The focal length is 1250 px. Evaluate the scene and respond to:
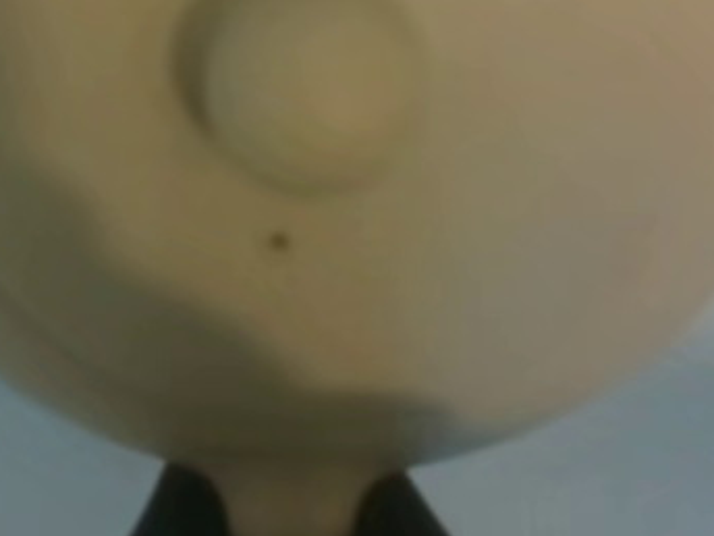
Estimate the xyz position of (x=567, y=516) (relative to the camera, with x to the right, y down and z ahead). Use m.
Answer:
(0.031, 0.036, 0.193)

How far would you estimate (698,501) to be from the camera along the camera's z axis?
19.2 centimetres

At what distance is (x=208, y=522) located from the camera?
10.7 cm

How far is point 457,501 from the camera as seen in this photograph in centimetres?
19.2

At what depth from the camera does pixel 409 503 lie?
0.111m

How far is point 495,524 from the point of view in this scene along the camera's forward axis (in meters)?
0.194

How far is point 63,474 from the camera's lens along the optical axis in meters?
0.186

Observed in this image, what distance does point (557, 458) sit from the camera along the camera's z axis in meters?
0.188

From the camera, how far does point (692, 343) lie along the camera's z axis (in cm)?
17.8

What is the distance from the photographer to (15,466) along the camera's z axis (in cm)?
18.5
